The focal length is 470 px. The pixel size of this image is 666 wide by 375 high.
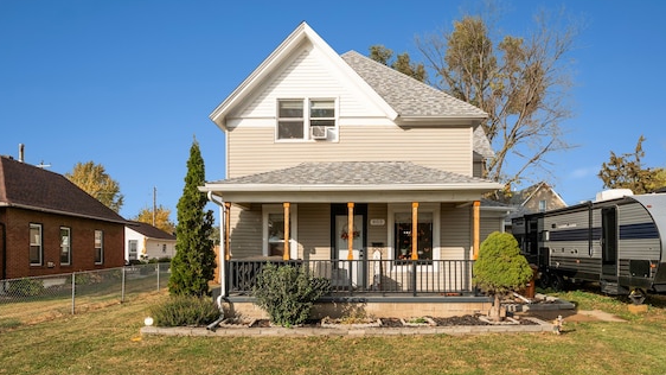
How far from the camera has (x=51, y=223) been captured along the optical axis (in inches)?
775

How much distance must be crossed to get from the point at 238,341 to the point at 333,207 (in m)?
5.27

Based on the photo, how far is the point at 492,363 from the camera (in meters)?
7.35

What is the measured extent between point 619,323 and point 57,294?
1701 centimetres

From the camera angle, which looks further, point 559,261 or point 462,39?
point 462,39

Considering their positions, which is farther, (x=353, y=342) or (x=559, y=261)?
(x=559, y=261)

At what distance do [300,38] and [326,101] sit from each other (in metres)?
1.89

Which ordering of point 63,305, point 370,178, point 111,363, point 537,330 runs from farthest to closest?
point 63,305, point 370,178, point 537,330, point 111,363

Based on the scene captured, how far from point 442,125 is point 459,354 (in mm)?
7363

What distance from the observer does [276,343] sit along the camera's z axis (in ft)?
28.6

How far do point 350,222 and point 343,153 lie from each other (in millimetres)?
3036

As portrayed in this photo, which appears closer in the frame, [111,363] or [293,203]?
[111,363]

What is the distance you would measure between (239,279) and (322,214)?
3.13 metres

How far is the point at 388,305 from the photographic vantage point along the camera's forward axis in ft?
35.4

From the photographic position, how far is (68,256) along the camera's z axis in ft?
68.4

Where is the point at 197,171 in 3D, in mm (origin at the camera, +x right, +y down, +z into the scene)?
(-3559, -422, 12458)

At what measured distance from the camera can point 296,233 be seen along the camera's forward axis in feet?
43.5

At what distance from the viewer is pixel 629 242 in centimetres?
1208

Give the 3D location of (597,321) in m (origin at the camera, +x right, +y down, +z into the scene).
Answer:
(6.15, 3.09, 10.73)

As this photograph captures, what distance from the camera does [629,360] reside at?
7.54 meters

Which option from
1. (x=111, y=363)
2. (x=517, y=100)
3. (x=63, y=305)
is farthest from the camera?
(x=517, y=100)

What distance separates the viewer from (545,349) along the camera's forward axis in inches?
317

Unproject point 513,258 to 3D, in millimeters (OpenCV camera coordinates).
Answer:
(3805, 1482, 9775)
